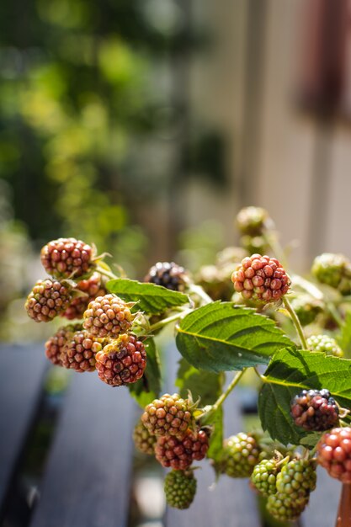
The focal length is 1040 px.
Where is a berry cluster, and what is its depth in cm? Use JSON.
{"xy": [96, 312], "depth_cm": 32.8}
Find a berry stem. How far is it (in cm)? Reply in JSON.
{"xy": [221, 397], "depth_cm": 35.7}
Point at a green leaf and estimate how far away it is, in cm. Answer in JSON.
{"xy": [228, 338], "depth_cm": 35.3}
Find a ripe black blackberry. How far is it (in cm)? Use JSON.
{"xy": [315, 410], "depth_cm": 32.2}
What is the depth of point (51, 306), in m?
0.35
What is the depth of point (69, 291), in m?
0.36
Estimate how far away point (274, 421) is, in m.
0.35
